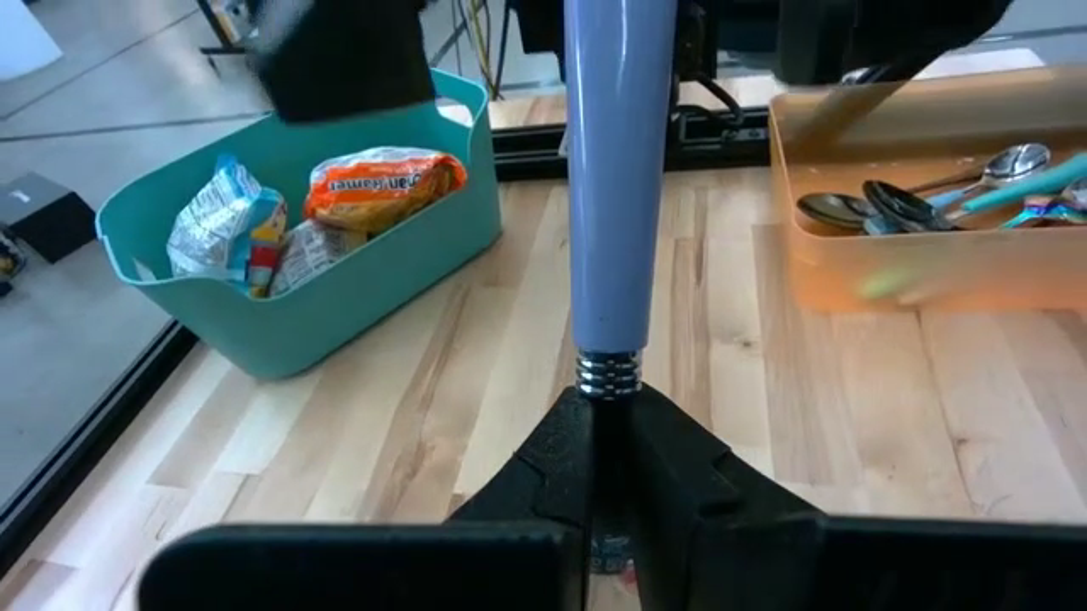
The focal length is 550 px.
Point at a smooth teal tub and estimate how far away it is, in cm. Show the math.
Pixel: (281, 331)
Edge pixels: (157, 303), (491, 147)
Size in the image = √((491 - 157)² + (303 - 147)²) = 369 px
Real size ≈ 24.2 cm
Distance = focal length · real size / size in the image = 550 · 24.2 / 369 = 36.1 cm
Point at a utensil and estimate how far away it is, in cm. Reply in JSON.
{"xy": [1021, 160], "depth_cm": 39.6}
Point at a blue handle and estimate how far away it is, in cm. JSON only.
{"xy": [1055, 179], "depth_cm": 37.5}
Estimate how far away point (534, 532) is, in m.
0.04
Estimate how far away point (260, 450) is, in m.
0.36
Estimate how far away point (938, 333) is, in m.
0.33
